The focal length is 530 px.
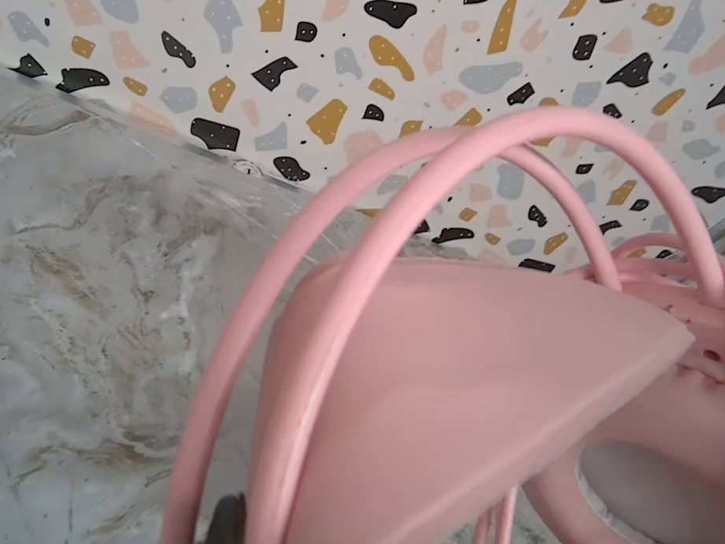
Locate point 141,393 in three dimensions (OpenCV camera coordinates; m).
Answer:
(-0.159, 0.081, 0.364)

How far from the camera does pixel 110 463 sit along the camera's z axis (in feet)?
1.076

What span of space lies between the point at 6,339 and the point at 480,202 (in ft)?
1.852

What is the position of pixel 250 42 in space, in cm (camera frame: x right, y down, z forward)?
(-11.4, -21.6, 51.0)

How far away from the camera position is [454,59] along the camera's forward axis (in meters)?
0.565

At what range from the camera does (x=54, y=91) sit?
48.6cm

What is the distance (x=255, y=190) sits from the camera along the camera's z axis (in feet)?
1.855

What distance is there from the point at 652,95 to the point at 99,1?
593 millimetres

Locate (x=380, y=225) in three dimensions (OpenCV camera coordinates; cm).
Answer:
(0.2, -0.7, 8.5)

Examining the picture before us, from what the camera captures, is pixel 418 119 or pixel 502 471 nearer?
pixel 502 471

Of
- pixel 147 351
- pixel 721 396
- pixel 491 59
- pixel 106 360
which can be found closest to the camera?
pixel 721 396

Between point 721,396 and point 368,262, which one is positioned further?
point 721,396

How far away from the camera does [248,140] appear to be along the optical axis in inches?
23.30

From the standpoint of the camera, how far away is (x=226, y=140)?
586 millimetres

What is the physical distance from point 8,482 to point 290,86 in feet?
1.381

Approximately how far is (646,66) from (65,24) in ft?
1.974

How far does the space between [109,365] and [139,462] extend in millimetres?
67

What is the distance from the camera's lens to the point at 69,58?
484mm

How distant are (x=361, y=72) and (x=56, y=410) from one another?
414 mm

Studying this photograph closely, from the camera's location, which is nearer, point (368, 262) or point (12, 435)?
point (368, 262)

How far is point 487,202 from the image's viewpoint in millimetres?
720

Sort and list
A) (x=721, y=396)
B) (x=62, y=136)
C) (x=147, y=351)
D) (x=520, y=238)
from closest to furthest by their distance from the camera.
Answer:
(x=721, y=396)
(x=147, y=351)
(x=62, y=136)
(x=520, y=238)

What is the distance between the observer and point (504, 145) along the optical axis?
9.8 cm
